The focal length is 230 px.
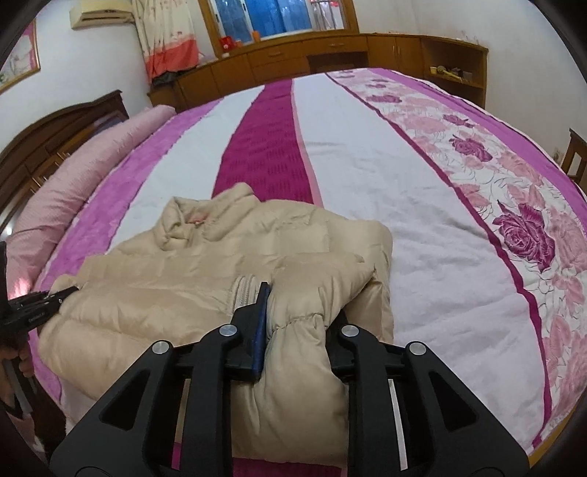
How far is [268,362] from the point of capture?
7.3 cm

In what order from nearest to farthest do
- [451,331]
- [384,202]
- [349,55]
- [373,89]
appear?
[451,331] → [384,202] → [373,89] → [349,55]

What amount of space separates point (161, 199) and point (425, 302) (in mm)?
512

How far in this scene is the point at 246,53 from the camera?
4.916 feet

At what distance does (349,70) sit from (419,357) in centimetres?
153.1

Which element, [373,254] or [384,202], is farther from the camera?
[384,202]

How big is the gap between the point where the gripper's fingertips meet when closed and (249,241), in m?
0.13

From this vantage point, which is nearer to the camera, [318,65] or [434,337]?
[434,337]

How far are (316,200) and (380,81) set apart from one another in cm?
87.0

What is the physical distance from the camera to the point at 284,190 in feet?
1.14

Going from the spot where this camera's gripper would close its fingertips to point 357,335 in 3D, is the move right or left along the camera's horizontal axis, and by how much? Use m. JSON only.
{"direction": "right", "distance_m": 0.024}

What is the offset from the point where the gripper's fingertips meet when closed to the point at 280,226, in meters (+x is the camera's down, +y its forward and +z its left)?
(-0.046, 0.119, 0.013)

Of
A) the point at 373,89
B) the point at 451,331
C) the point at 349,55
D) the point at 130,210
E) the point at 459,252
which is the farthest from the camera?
the point at 349,55

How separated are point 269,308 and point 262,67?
217.7 centimetres

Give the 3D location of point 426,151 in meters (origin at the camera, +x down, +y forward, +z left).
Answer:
(-0.147, 0.324, -0.242)

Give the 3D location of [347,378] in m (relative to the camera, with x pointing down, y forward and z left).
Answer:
(0.051, 0.065, -0.020)

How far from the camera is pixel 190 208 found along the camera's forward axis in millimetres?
336

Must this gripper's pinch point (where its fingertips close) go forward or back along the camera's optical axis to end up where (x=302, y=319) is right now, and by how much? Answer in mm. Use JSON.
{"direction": "back", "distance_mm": 43}

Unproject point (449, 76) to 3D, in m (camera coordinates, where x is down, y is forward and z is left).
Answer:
(-1.266, 1.097, -1.280)

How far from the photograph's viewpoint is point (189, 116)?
109.2 cm

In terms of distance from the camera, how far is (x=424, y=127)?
0.38m

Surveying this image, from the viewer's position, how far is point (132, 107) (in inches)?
57.87

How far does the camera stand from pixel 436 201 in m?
0.25

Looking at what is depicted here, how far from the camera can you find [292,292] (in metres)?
0.10

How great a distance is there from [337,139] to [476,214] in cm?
29.4

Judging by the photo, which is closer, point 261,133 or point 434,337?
point 434,337

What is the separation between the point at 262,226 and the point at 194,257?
8.6cm
